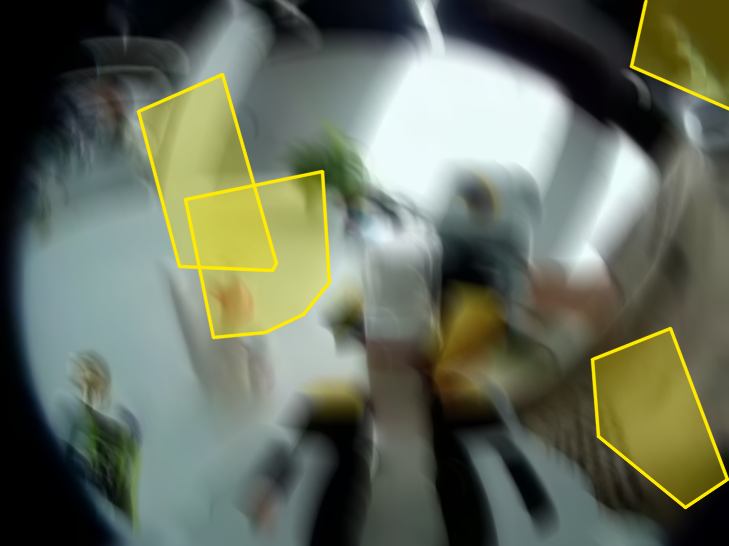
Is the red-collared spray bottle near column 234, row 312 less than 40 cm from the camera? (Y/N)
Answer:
Y.
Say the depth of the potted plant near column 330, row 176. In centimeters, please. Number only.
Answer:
84.7
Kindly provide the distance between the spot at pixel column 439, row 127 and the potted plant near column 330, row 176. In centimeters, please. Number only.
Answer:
163.5
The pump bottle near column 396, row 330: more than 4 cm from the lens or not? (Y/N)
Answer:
Y.
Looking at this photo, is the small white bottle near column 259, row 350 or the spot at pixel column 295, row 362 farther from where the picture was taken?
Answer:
spot at pixel column 295, row 362
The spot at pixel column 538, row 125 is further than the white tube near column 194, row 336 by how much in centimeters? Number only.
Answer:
138.7
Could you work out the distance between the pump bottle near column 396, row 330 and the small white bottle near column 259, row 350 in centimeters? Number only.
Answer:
20.1
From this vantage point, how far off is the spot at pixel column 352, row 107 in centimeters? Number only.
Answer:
202.5
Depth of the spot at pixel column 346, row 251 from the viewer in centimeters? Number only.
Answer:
77.9
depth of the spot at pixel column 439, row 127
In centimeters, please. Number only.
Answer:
190.7
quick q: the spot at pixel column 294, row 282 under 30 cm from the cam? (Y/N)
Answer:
N.
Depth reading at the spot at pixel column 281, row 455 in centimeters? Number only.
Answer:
5.1
